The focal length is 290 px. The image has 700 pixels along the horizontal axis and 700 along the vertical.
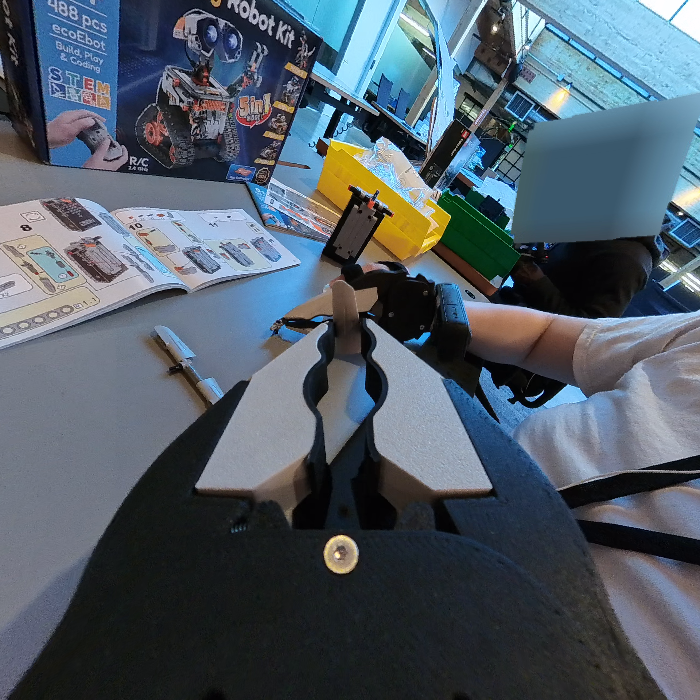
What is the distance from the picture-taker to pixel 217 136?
1.342ft

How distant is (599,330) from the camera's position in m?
0.380

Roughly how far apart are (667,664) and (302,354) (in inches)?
9.61

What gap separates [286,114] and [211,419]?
54.8 centimetres

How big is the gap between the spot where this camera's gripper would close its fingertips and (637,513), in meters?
0.246

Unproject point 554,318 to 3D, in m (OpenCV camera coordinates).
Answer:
(0.308, -0.047, 0.442)

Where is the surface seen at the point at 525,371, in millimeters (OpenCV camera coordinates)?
(761, 92, 1273)

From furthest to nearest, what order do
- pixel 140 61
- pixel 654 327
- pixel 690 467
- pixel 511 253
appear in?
1. pixel 511 253
2. pixel 654 327
3. pixel 140 61
4. pixel 690 467

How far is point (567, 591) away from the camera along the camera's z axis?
0.160 ft

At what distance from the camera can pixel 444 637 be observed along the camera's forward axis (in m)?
0.041

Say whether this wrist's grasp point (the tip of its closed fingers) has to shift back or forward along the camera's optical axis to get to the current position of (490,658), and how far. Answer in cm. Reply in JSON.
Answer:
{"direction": "back", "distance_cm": 11.3}

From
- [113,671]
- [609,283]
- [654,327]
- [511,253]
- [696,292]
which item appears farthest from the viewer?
[696,292]

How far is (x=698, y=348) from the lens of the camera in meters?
0.274

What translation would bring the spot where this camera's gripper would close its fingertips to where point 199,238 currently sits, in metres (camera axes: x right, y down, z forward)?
(-0.177, -0.117, 0.193)

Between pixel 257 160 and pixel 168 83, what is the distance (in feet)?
0.560

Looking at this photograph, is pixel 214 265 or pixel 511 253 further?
pixel 511 253

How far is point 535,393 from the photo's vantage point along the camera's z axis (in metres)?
1.312

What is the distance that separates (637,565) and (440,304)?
0.226 metres

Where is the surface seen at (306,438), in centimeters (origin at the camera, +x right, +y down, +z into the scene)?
(-1.1, 2.3, 7.6)

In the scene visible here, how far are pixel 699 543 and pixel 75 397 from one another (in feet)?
1.278

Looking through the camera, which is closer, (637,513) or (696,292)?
(637,513)

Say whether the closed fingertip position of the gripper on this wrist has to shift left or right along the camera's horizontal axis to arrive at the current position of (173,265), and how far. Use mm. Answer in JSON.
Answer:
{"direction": "left", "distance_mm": 179}

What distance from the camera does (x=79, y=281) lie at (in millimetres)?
229

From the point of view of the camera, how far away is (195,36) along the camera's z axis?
312 millimetres

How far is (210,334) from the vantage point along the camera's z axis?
0.275 metres

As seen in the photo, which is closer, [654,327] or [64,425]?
[64,425]

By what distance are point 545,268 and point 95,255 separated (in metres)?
1.317
